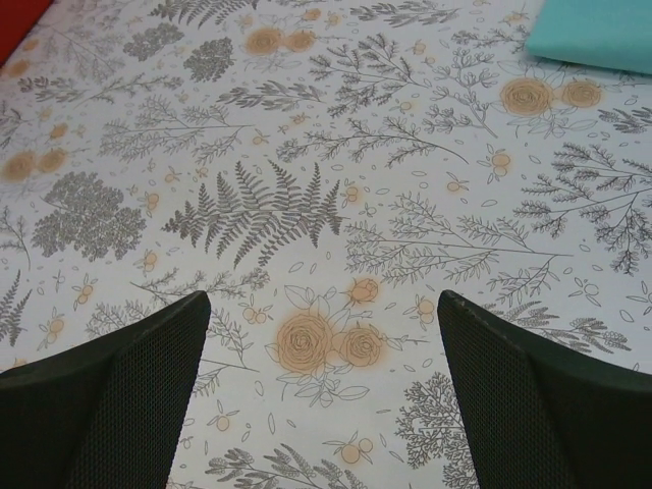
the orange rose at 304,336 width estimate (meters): 0.038
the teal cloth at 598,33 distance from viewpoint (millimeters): 302
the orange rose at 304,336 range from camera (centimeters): 28.4
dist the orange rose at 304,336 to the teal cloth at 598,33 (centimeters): 31.9
